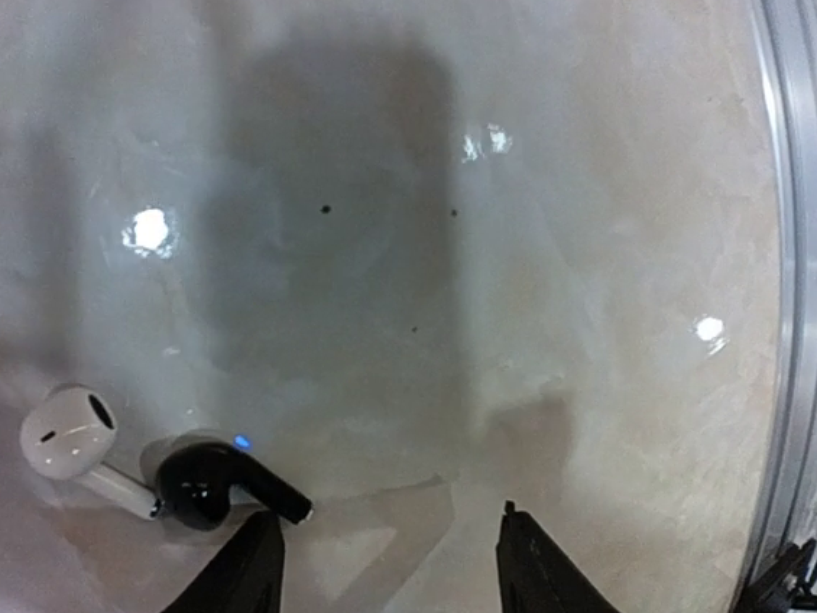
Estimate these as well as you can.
Describe the move, relative to the hand, that would put the fingertips at the black earbud at (194, 482). Report lengths in centimetres.
Answer:
Left 3.7 centimetres, up 1.7 centimetres and back 0.2 centimetres
From the camera, how far is the white earbud at (68, 434)? Report lengths in centimetres.
Answer:
Approximately 7.8 centimetres
To have my jaws aim straight at the white earbud at (68, 434), which way in my camera view: up or down?
Answer:
Up
Which side of the fingers is the white earbud at (68, 434) on, and how far over? Report lengths in centimetres.
Answer:
Left 6.2 centimetres
